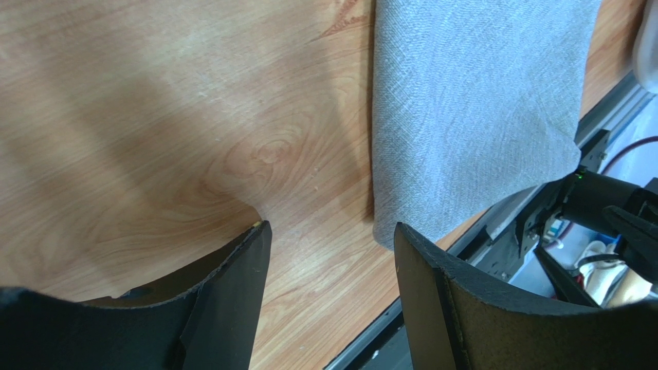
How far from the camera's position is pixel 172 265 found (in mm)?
132

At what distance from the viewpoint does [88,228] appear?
0.108 metres

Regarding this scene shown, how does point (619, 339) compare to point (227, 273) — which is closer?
point (619, 339)

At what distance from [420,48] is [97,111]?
128 millimetres

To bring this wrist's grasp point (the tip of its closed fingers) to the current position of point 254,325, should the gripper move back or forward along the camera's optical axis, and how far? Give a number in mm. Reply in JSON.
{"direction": "back", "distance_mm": 31}

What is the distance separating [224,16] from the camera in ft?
0.358

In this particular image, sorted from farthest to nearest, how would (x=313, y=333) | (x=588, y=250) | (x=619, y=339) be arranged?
(x=588, y=250) → (x=313, y=333) → (x=619, y=339)

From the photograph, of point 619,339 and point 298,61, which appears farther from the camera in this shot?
point 298,61

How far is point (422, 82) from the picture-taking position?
15.9 centimetres

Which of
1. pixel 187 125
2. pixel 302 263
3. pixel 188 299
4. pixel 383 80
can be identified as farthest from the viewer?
pixel 302 263

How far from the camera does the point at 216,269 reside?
9.0cm

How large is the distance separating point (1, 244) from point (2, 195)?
16mm

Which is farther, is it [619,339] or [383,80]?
[383,80]

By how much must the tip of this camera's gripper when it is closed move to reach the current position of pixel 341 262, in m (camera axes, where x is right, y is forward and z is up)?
(0.005, 0.049, -0.025)

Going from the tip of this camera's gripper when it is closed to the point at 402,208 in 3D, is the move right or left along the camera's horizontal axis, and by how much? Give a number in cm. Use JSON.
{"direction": "right", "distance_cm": 3.6}

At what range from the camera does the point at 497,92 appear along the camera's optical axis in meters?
0.218

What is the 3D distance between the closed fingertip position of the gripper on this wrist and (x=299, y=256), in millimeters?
35

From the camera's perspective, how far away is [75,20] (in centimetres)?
8.8

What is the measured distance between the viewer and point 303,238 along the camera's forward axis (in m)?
0.171

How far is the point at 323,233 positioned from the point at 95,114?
11.4 cm

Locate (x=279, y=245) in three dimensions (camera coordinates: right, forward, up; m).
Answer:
(-0.026, 0.163, -0.028)

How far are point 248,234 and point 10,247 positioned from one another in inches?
2.73

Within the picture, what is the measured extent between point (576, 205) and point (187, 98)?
0.418 m

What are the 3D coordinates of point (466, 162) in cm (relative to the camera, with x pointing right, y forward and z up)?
(8.3, 20.8, 1.6)

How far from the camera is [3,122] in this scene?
8.7cm

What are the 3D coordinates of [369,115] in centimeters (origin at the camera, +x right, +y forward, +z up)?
(1.8, 16.7, 3.6)

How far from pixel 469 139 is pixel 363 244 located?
93 mm
